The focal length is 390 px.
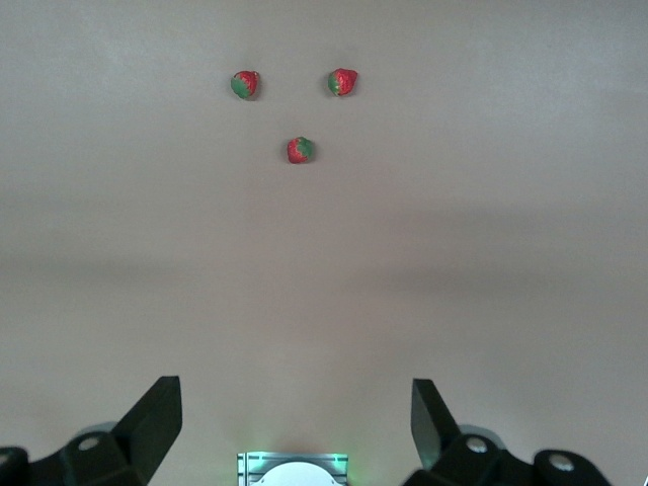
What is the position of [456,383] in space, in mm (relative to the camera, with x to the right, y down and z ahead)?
(215, 231, 648)

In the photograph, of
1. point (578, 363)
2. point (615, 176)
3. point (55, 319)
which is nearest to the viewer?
point (615, 176)

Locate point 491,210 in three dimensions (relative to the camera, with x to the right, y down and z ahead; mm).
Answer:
(237, -49, 560)

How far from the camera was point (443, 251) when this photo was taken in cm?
57.7

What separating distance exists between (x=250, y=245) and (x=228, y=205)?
0.216 ft

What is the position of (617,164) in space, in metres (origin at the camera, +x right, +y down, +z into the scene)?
(0.408, -0.113, 0.545)

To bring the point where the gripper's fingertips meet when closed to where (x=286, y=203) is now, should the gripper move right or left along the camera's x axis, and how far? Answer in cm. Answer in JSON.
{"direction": "left", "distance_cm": 4.6}

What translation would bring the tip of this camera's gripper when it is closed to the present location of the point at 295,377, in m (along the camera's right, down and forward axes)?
(-0.040, 0.156, 0.472)

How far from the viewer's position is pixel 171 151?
523 mm

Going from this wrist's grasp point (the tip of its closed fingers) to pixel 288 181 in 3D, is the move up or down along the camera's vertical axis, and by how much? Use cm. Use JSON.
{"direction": "up", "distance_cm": 14.6}

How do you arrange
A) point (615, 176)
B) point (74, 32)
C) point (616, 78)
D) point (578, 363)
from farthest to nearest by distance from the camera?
1. point (578, 363)
2. point (615, 176)
3. point (616, 78)
4. point (74, 32)

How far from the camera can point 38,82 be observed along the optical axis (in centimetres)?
49.2

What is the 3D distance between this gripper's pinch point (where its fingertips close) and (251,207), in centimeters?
41.3

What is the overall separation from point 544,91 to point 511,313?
325 mm

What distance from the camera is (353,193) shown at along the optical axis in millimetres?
548

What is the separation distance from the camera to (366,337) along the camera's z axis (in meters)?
0.618

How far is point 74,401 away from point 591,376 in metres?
0.862

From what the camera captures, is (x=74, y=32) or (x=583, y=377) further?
(x=583, y=377)

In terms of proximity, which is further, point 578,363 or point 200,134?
point 578,363

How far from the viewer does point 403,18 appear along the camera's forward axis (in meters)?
0.483

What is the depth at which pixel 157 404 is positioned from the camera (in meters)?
0.128

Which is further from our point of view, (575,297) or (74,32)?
(575,297)

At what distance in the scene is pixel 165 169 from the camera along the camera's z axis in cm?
53.0

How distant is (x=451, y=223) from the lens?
1.852 ft

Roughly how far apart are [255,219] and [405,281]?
24.0 centimetres

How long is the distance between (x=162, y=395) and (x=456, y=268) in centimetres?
51.8

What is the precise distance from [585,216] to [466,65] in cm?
28.2
